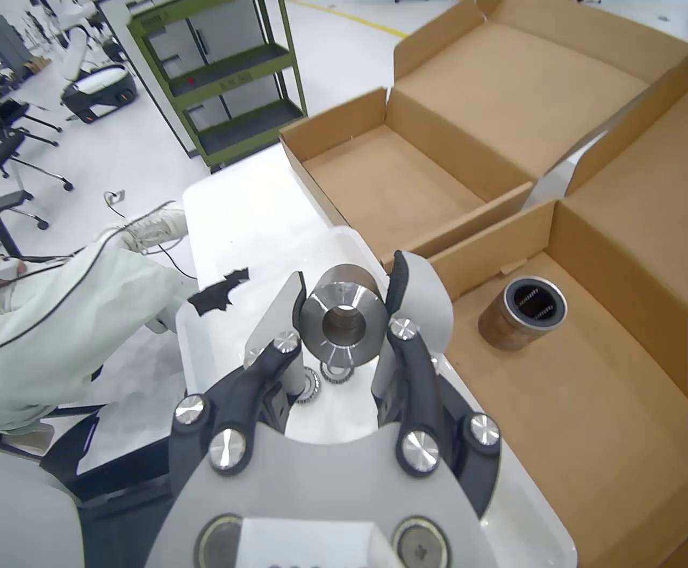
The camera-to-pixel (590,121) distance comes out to 272 millimeters.
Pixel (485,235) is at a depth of 256 millimeters.
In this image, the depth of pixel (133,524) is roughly 445 millimeters.
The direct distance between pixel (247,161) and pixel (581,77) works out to 548 millimeters.
